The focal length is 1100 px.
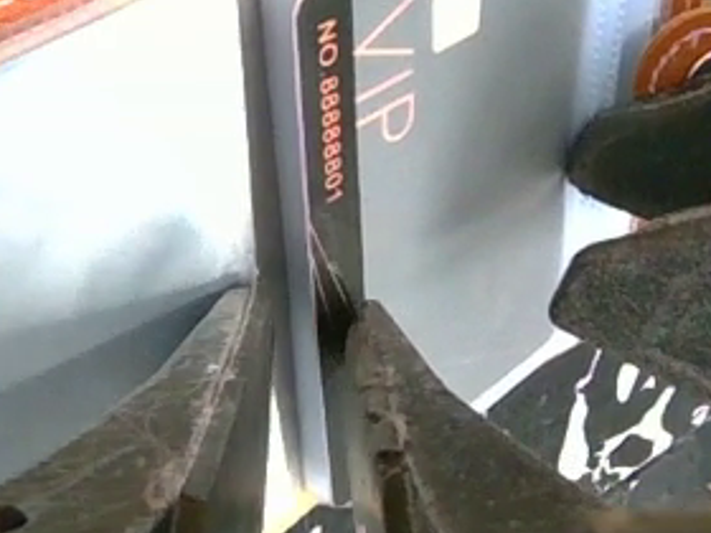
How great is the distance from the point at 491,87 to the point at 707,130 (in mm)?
36

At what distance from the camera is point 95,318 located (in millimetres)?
133

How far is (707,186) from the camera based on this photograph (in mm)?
170

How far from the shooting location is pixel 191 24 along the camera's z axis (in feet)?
0.404

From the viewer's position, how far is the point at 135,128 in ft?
0.408

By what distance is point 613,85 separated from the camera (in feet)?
0.570

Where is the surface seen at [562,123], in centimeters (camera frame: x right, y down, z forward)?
(3.2, -2.2, 16.9)

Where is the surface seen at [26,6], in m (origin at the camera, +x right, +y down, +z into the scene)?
(-0.034, -0.027, 0.110)

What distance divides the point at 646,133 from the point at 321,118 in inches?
2.35

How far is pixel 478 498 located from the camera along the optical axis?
0.081 m

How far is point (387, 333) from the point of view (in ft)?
0.413

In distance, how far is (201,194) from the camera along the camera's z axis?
13.5 centimetres

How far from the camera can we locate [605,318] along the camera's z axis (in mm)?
143

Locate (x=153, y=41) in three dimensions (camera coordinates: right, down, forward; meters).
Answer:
(-0.023, -0.025, 0.121)

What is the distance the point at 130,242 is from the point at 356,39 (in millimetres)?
36
